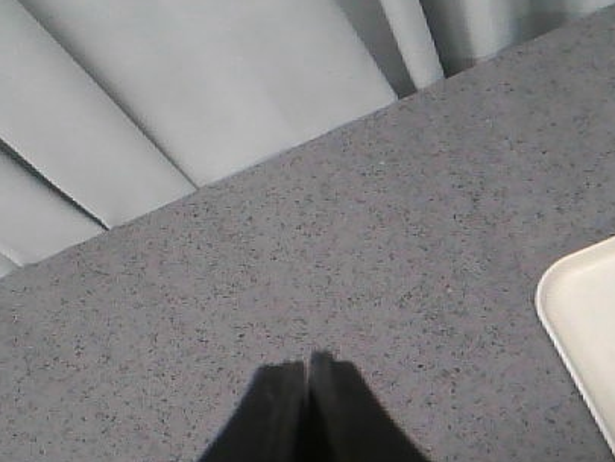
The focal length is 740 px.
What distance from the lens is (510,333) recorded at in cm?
48.2

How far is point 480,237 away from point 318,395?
17.40 inches

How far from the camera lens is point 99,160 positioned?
0.589 meters

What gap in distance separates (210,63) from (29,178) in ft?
0.573

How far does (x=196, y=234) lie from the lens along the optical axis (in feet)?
2.048

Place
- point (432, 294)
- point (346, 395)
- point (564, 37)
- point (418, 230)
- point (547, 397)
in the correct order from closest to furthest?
point (346, 395) → point (547, 397) → point (432, 294) → point (418, 230) → point (564, 37)

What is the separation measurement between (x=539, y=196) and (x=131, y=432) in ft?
1.111

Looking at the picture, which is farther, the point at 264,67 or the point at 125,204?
the point at 125,204

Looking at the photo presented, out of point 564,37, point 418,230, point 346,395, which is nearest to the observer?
point 346,395

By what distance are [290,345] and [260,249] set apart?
0.093 meters

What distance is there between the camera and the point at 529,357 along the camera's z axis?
1.539 feet

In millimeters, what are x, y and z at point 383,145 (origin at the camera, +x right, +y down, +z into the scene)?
(62, -70, 608)

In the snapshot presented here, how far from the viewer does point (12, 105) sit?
521 millimetres

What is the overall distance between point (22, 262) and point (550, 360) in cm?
45.6

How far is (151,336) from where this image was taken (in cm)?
58.2

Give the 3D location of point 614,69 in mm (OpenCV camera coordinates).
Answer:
(232, -122, 570)

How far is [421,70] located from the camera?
2.055 ft

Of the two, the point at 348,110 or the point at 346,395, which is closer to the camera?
the point at 346,395

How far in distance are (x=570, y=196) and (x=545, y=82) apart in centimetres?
11.2

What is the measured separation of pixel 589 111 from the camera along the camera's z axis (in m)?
0.556

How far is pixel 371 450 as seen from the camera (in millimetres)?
86

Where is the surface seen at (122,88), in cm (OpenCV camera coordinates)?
(-14.3, -10.9, 57.6)

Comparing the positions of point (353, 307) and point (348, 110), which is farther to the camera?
point (348, 110)
